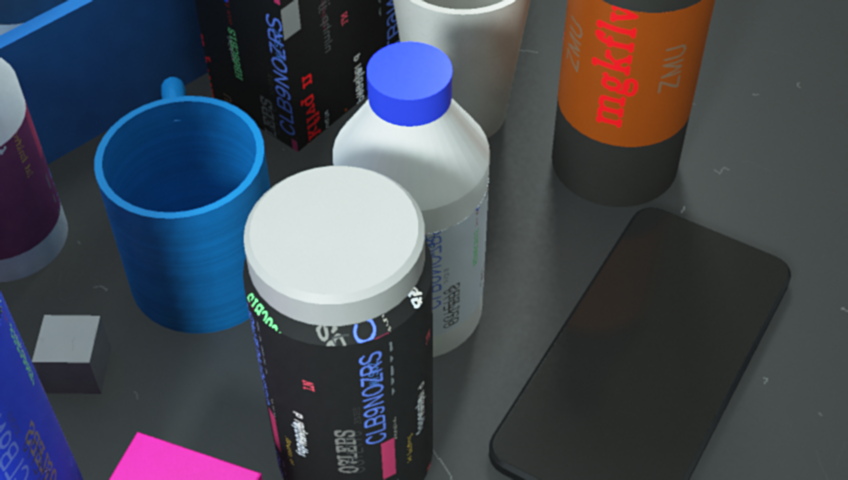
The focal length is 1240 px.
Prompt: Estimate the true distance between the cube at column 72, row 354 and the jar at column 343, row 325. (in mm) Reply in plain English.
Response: ~164 millimetres

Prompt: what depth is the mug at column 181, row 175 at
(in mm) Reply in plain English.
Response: Estimated at 546 millimetres.

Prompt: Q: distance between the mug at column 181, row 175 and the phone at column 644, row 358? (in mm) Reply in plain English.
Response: It comes to 214 millimetres.

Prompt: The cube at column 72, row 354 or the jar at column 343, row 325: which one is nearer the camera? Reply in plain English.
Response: The jar is closer.

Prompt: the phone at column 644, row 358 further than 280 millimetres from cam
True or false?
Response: true

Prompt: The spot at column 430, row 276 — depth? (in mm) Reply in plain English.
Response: About 398 millimetres.

